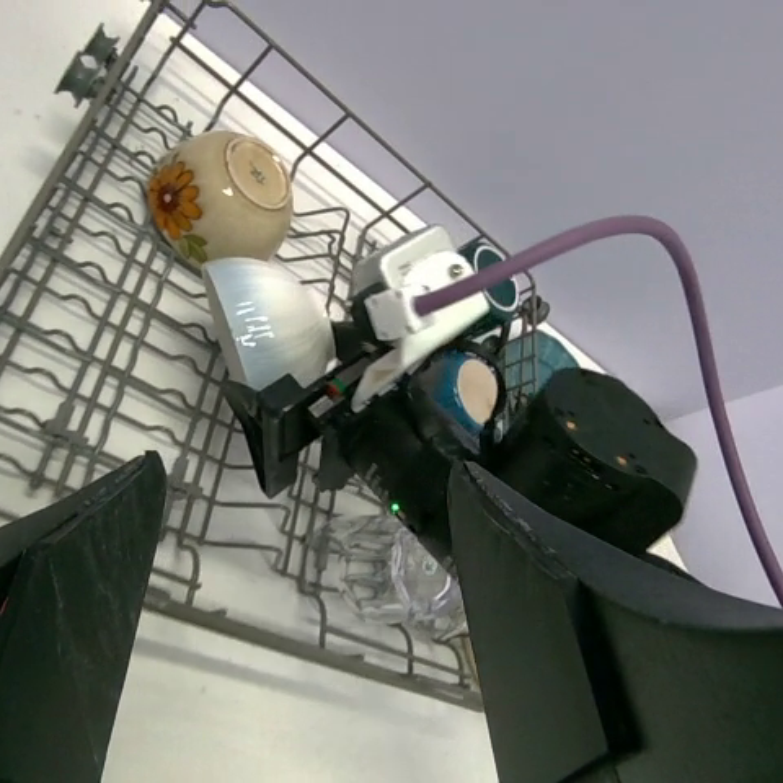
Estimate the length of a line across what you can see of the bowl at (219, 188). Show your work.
Physical size ≈ 10.6 cm
Opposite edges: (149, 205), (290, 188)
Size in pixels = √((290 − 149)² + (205 − 188)²) = 142 px
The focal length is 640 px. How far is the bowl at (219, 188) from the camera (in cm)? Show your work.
Depth = focal length × physical size ÷ size in pixels = 640 × 10.6 ÷ 142 = 47.8 cm
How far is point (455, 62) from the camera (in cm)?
58.2
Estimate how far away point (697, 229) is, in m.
0.704
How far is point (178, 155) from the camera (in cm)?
46.2
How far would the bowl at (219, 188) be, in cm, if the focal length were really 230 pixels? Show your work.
Depth = focal length × physical size ÷ size in pixels = 230 × 10.6 ÷ 142 = 17.2 cm
